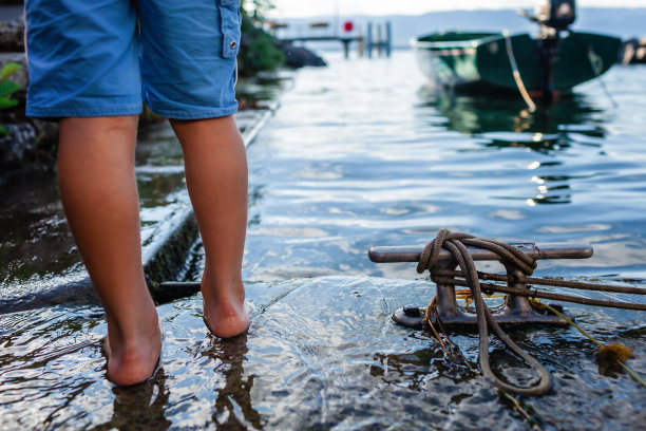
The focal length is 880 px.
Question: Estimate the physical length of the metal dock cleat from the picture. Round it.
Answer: The estimate for the length of the metal dock cleat is 11 inches.

